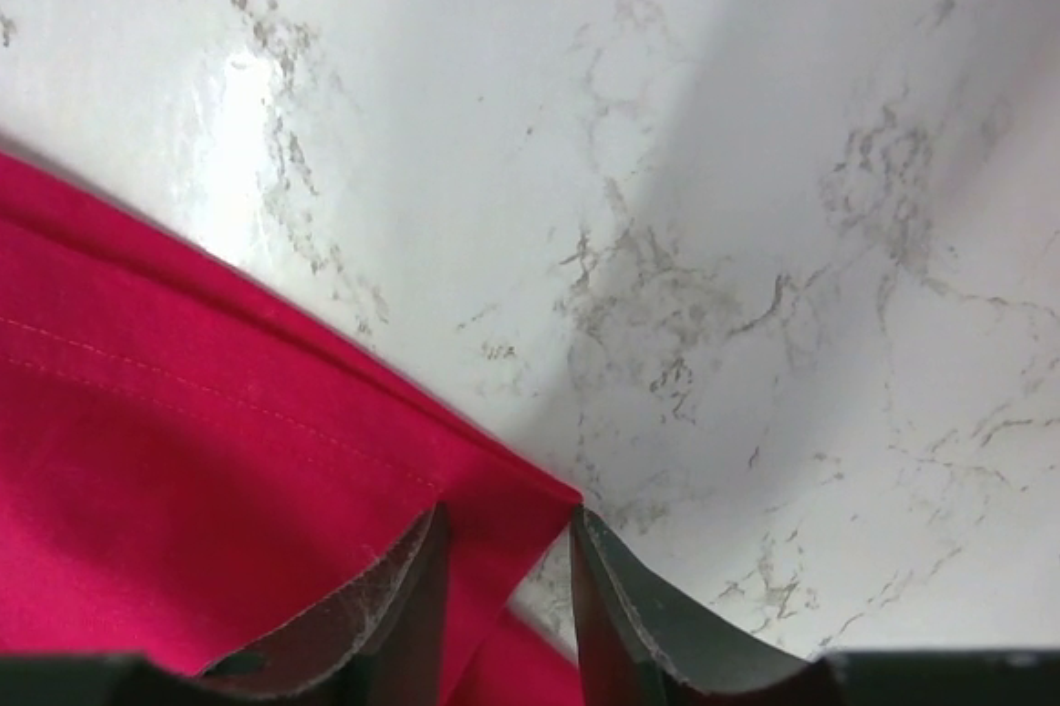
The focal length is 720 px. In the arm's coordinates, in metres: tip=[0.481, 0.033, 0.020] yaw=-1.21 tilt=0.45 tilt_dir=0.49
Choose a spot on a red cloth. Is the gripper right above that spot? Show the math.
Red cloth: pixel (174, 462)
Going straight down, the gripper lands at: (508, 517)
Error right in the picture ≈ -0.068 m
Error up in the picture ≈ 0.014 m
Picture right, in the arm's axes = (cos(yaw), sin(yaw)) = (cos(-1.21), sin(-1.21)) = (0.353, -0.936)
Picture up, in the arm's axes = (-sin(yaw), cos(yaw)) = (0.936, 0.353)
Move = error right · picture right + error up · picture up = -0.068 · (0.353, -0.936) + 0.014 · (0.936, 0.353) = (-0.011, 0.069) m
New position = tip + move = (0.481, 0.033) + (-0.011, 0.069) = (0.470, 0.102) m
Length of the move = √((-0.011)² + 0.069²) = 0.070 m
Lined up (within 0.02 m)? 0.070 ≥ 0.02, so no
